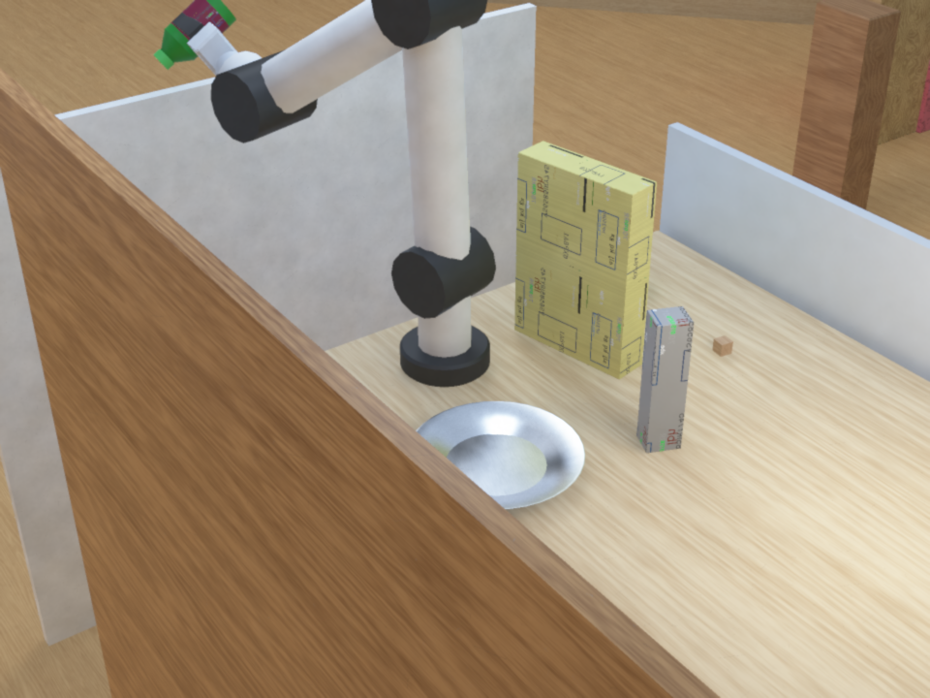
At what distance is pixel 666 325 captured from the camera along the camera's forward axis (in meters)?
1.61

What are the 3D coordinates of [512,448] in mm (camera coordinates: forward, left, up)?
(1713, -62, -128)

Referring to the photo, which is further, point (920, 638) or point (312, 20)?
point (312, 20)

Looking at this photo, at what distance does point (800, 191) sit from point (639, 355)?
35.6cm

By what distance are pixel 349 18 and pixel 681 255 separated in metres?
0.76

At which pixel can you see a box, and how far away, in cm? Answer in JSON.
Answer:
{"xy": [665, 378], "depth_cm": 165.0}

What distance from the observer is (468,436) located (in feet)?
5.69

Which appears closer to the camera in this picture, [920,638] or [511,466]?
[920,638]

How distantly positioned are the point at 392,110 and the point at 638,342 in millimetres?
670

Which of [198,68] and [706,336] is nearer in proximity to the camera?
[706,336]

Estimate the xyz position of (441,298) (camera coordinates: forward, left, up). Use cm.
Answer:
(175.3, 3.1, 6.7)

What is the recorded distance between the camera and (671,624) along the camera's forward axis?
57.06 inches

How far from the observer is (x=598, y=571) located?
59.91 inches

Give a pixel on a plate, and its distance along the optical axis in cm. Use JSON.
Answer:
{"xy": [509, 450], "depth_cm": 171.0}

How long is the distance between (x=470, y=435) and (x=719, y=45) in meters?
3.51

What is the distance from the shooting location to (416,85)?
1640 mm

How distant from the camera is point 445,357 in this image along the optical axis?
183.9 cm

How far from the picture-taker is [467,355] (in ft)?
6.05

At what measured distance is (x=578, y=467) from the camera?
5.413 feet
